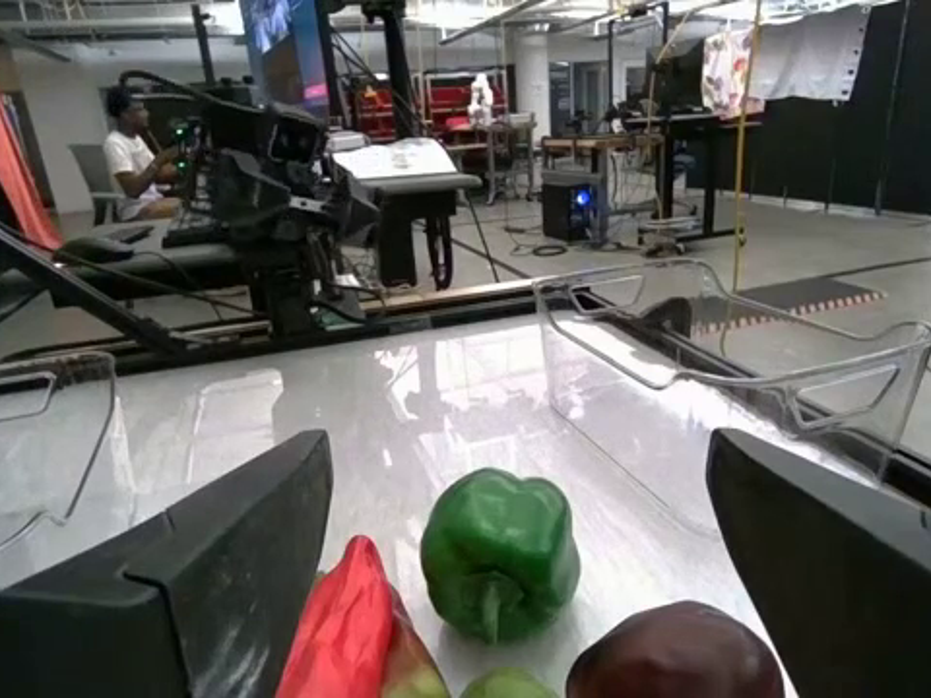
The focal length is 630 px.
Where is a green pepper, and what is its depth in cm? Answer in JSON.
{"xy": [499, 555], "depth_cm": 28.5}
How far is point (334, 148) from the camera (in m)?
1.384
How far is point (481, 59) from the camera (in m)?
5.137
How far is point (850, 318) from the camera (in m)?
2.955
